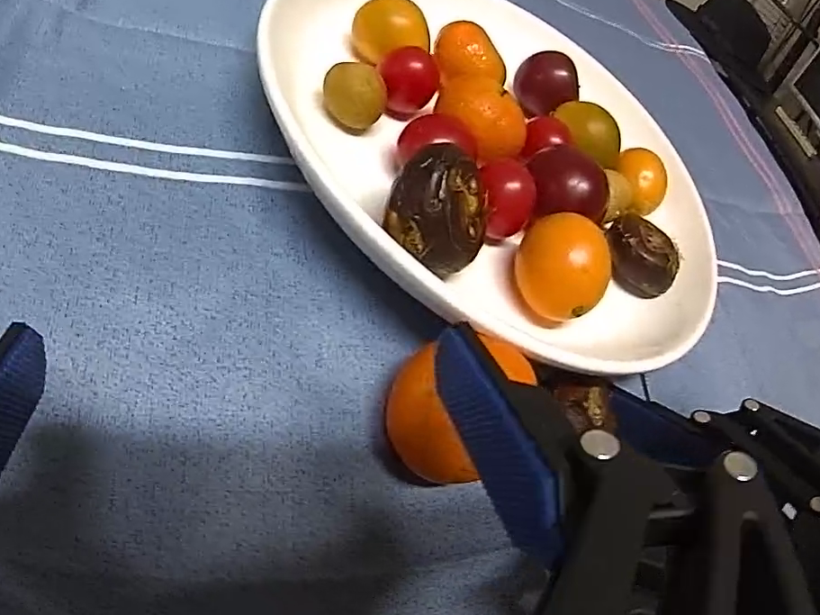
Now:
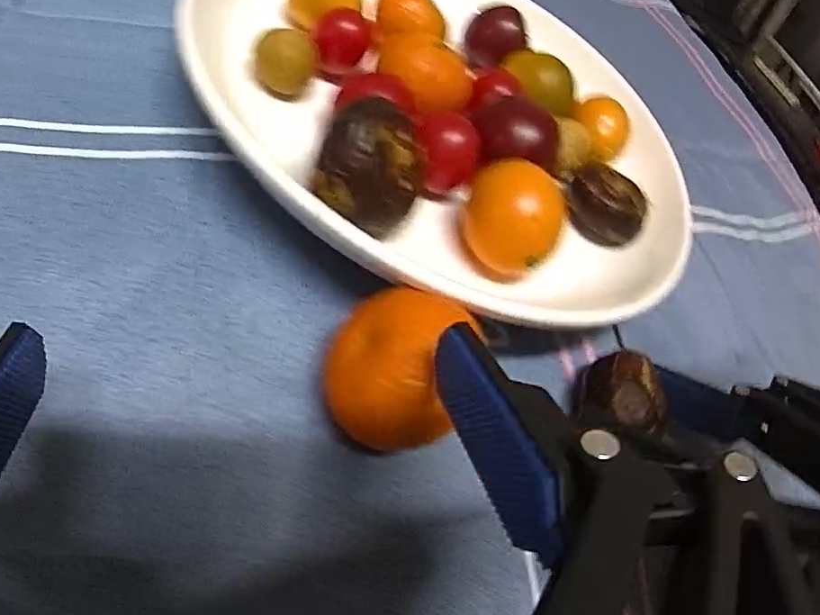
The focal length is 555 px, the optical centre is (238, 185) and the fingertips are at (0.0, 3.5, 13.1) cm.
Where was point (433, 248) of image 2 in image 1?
[487, 290]
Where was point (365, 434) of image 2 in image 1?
[422, 467]
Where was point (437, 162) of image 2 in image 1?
[498, 209]
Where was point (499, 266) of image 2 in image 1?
[548, 313]
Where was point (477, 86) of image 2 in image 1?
[530, 132]
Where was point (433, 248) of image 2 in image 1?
[487, 291]
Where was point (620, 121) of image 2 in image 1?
[658, 174]
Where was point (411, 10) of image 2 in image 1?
[474, 52]
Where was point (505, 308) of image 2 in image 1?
[553, 354]
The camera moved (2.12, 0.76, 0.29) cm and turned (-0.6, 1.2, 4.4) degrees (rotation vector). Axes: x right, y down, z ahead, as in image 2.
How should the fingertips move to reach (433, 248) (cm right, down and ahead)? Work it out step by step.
Same point in image 1: (487, 290)
Lens distortion: too large to triangulate
Estimated depth ≈ 18.6 cm
Right of the camera ≈ 6.9 cm
Down from the camera ≈ 2.2 cm
From the fingertips = (right, down, depth) − fingertips = (6.9, 2.2, 18.6) − (0.0, 3.5, 13.1) = (6.9, -1.3, 5.5) cm
Is that point where the fingertips would close? no
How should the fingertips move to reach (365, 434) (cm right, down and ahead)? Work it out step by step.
Same point in image 1: (422, 467)
Lens distortion: too large to triangulate
Estimated depth ≈ 12.7 cm
Right of the camera ≈ 3.2 cm
Down from the camera ≈ 6.3 cm
From the fingertips = (right, down, depth) − fingertips = (3.2, 6.3, 12.7) − (0.0, 3.5, 13.1) = (3.2, 2.8, -0.4) cm
Is that point where the fingertips would close? no
